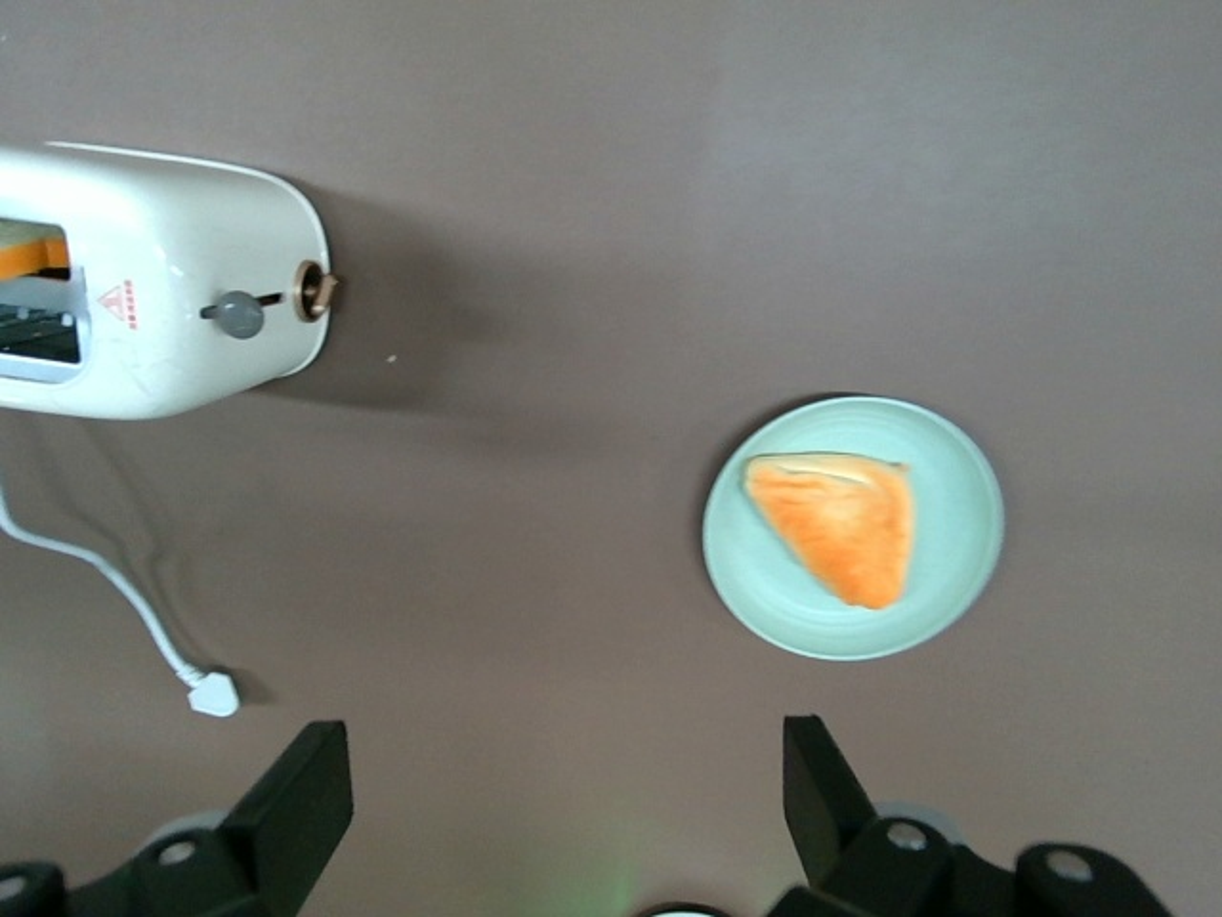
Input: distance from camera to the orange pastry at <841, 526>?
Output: 48.3 cm.
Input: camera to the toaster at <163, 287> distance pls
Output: 35.4 cm.
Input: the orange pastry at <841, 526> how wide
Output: 9.7 cm.
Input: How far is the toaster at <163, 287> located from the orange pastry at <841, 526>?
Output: 41.0 cm.
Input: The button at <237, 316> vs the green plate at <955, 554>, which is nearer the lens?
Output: The button.
